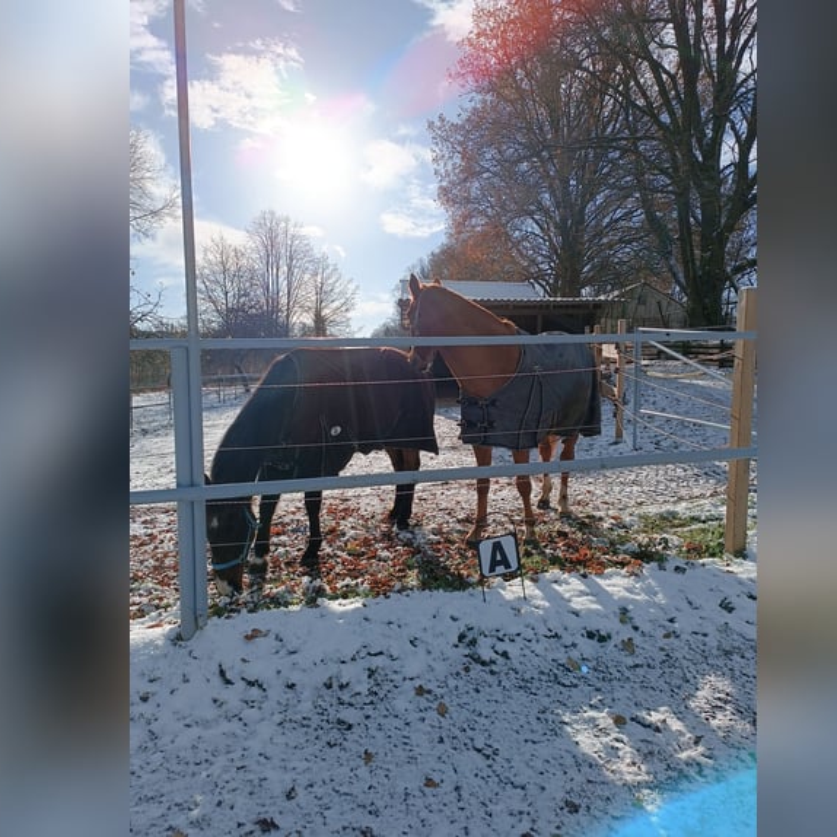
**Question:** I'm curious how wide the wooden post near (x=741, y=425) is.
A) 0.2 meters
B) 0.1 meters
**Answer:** B)

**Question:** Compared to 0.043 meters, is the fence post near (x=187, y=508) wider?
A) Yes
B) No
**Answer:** A)

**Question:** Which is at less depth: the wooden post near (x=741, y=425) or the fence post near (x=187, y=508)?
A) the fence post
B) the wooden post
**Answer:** A)

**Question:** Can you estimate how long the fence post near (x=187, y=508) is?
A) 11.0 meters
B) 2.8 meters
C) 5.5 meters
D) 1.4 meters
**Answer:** D)

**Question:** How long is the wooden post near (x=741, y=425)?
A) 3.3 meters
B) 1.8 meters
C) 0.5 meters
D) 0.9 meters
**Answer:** B)

